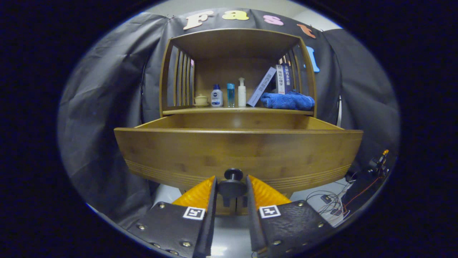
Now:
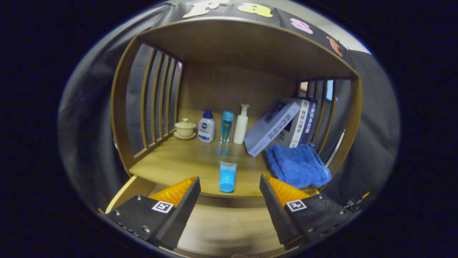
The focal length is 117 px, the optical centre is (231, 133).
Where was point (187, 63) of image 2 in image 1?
[196, 60]
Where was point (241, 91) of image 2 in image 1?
[237, 72]
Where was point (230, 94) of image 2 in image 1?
[231, 75]
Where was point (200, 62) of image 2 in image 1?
[206, 58]
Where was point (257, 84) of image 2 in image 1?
[247, 66]
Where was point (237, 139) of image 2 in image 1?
[240, 103]
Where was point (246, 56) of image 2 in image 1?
[233, 48]
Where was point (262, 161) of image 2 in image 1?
[259, 106]
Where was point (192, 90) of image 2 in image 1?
[204, 77]
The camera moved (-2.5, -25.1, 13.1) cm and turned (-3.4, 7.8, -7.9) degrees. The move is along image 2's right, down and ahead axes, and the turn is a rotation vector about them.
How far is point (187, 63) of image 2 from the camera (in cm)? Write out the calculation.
Match in image 1: (196, 60)
Lens distortion: too large to triangulate
Depth ≈ 39.6 cm
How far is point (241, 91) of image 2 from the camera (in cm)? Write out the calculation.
Match in image 1: (237, 72)
Lens distortion: too large to triangulate
Depth ≈ 45.9 cm
